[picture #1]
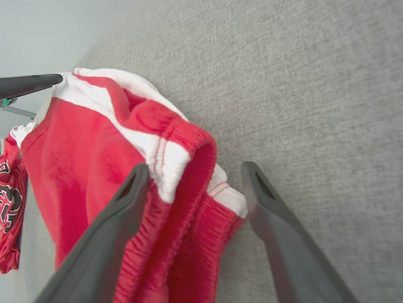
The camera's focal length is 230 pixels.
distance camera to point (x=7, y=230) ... 15.7 inches
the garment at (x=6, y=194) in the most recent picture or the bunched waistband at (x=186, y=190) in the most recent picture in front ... the bunched waistband
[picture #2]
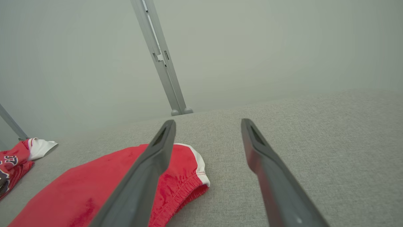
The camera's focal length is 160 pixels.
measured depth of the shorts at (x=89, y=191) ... 7.9 inches
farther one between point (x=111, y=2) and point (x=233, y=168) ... point (x=111, y=2)
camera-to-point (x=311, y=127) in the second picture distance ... 11.1 inches
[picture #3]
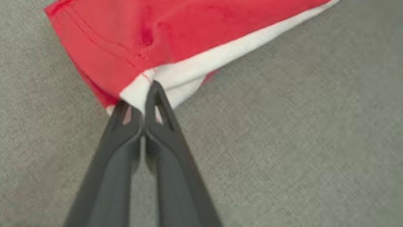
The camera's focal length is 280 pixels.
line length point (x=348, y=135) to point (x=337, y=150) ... 0.7 inches
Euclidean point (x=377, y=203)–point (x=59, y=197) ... 9.3 inches
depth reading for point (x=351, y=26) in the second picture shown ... 20.6 inches
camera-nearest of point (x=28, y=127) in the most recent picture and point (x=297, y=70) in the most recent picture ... point (x=28, y=127) in the most recent picture
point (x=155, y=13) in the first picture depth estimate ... 8.7 inches
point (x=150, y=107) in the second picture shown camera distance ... 30.9 inches
